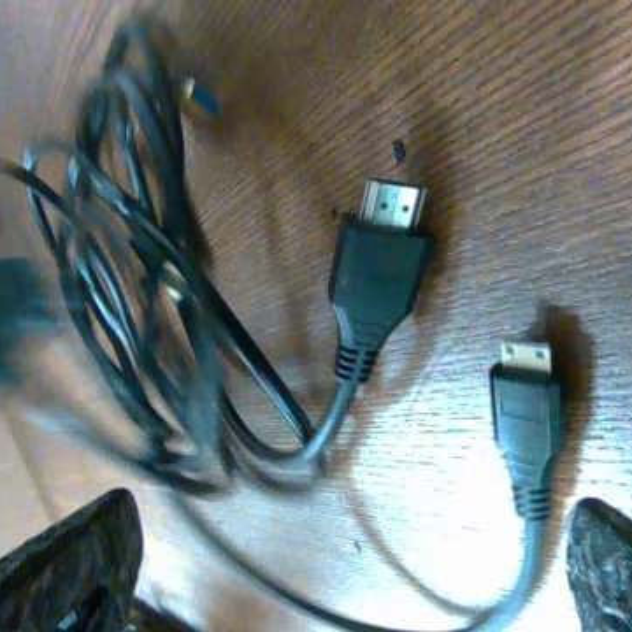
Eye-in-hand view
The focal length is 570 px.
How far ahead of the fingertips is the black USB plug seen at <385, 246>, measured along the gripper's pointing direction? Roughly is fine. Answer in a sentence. Looking down the gripper's axis, the fingertips are behind the black USB plug seen at <385, 246> by 6 centimeters.
